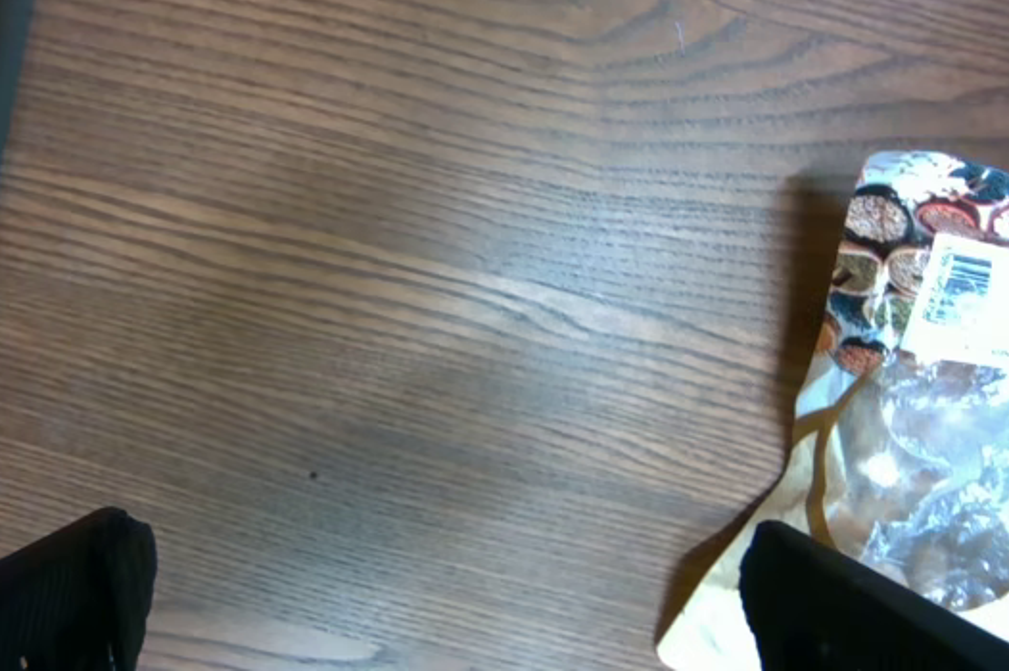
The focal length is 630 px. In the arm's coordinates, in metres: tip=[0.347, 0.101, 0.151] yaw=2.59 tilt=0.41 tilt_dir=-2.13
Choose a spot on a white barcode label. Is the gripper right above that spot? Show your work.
White barcode label: at (963, 286)
Going straight down, the gripper lands at: (437, 393)
Gap right in the picture ≈ 0.177 m
Gap up in the picture ≈ 0.044 m
Picture right, in the arm's axes = (cos(yaw), sin(yaw)) = (cos(2.59), sin(2.59)) = (-0.852, 0.524)
Picture up, in the arm's axes = (-sin(yaw), cos(yaw)) = (-0.524, -0.852)
Move = gap right * picture right + gap up * picture up = 0.177 * (-0.852, 0.524) + 0.044 * (-0.524, -0.852) = (-0.174, 0.055) m
Goal = tip + move = (0.347, 0.101) + (-0.174, 0.055) = (0.173, 0.156) m
Distance to move = sqrt((-0.174)^2 + 0.055^2) = 0.182 m
Lined up (within 0.02 m)? 0.182 >= 0.02, so no
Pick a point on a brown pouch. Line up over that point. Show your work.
Brown pouch: at (900, 422)
Going straight down, the gripper lands at: (437, 393)
Gap right in the picture ≈ 0.170 m
Gap up in the picture ≈ -0.005 m
Picture right, in the arm's axes = (cos(yaw), sin(yaw)) = (cos(2.59), sin(2.59)) = (-0.852, 0.524)
Picture up, in the arm's axes = (-sin(yaw), cos(yaw)) = (-0.524, -0.852)
Move = gap right * picture right + gap up * picture up = 0.170 * (-0.852, 0.524) + (-0.005) * (-0.524, -0.852) = (-0.142, 0.093) m
Goal = tip + move = (0.347, 0.101) + (-0.142, 0.093) = (0.205, 0.194) m
Distance to move = sqrt((-0.142)^2 + 0.093^2) = 0.170 m
Lined up before the move (within 0.02 m)? 0.170 >= 0.02, so no
